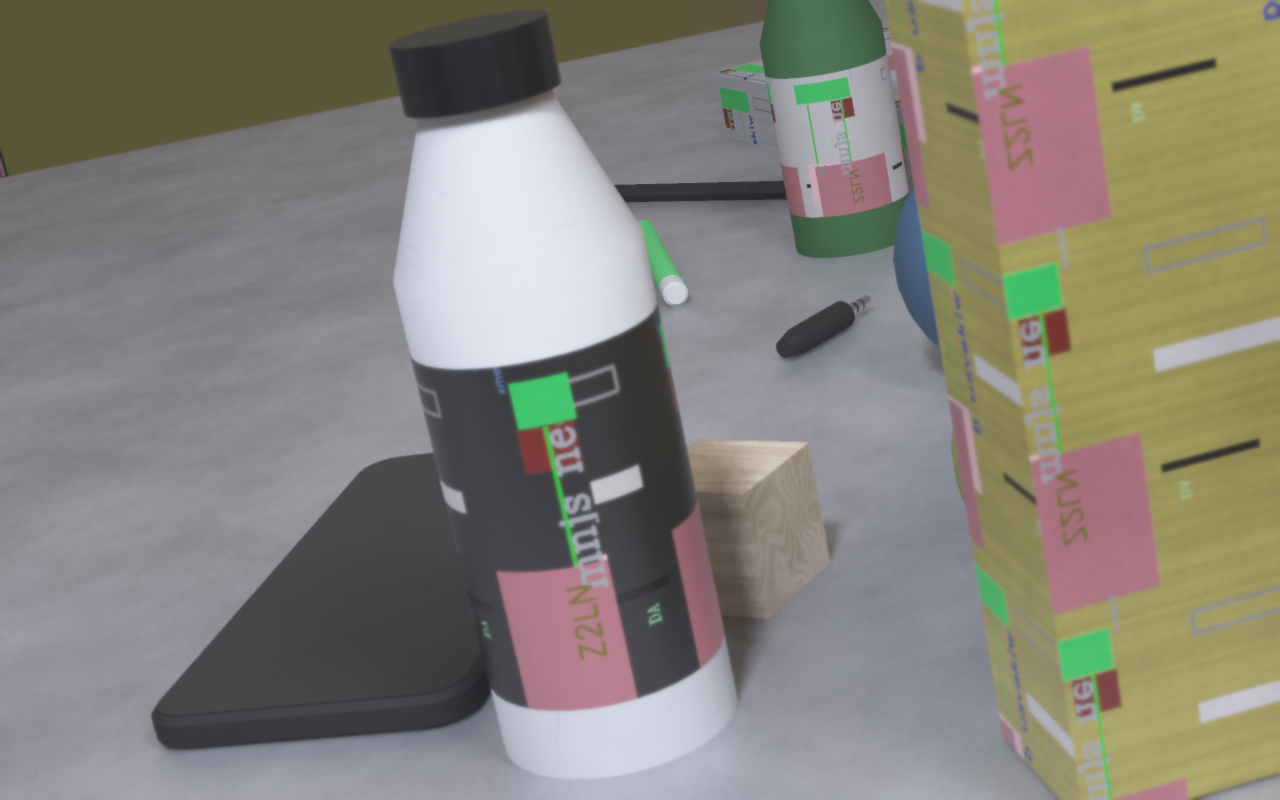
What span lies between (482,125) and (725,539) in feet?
0.407

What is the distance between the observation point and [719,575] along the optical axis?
1.545 feet

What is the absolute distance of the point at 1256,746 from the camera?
362mm

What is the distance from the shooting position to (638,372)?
0.396 meters

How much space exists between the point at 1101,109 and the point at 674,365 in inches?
13.52

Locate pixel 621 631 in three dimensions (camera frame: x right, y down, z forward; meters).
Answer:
(-0.004, 0.044, 0.403)

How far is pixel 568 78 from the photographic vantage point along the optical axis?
4.098ft

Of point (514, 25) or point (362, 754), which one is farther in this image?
point (362, 754)

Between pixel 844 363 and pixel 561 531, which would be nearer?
pixel 561 531

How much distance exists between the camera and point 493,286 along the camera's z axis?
38.2cm

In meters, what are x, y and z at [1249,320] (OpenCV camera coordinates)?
(0.098, -0.013, 0.340)

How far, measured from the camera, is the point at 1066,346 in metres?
0.335

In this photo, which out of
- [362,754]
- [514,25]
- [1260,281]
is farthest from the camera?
[362,754]

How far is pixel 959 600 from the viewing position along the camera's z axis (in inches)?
18.00

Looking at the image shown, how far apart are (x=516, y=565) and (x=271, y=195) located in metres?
0.709

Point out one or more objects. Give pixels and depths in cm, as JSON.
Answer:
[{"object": "plug", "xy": [820, 327], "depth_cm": 64.7}, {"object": "pencil", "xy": [703, 191], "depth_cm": 86.6}]

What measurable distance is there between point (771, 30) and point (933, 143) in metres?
0.394

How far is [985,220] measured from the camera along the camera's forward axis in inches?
13.03
